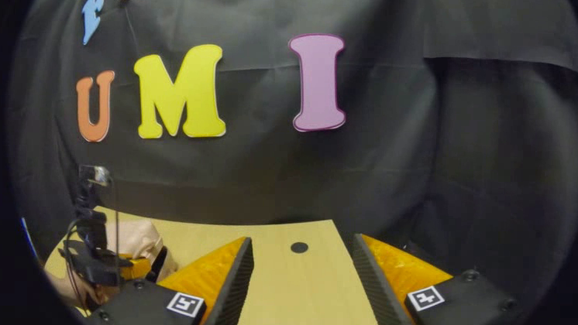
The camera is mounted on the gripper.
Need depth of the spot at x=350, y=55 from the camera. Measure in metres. Approx. 0.701 m.
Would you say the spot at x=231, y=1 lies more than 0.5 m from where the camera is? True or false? True.
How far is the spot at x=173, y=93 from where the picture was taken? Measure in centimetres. Approx. 71.5 cm.
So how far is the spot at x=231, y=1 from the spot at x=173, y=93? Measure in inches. Approx. 14.8 in.
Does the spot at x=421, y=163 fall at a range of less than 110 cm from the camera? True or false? True.
